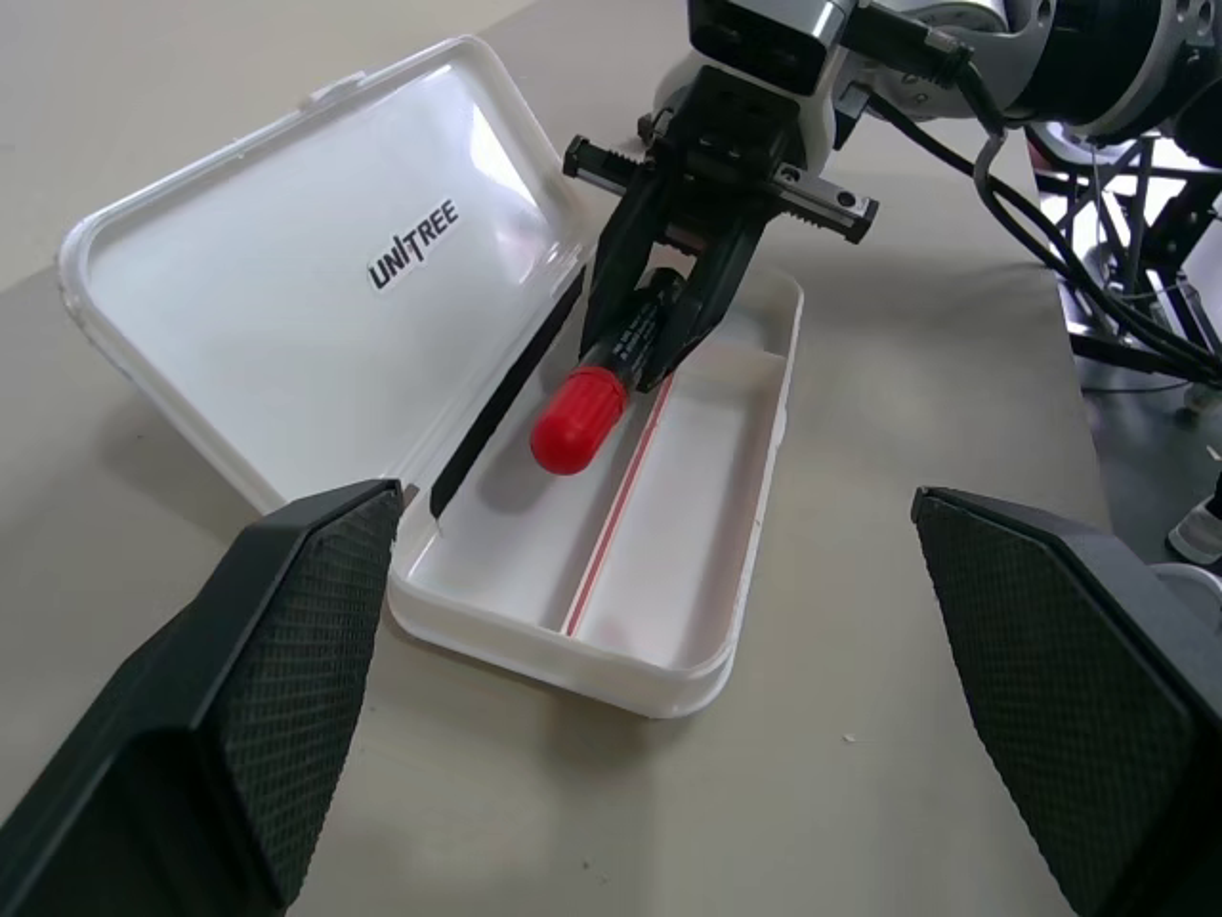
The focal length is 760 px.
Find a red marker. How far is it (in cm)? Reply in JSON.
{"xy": [587, 405], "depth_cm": 20.1}
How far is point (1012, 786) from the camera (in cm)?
7.8
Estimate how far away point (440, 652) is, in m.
0.178
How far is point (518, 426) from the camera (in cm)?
23.7
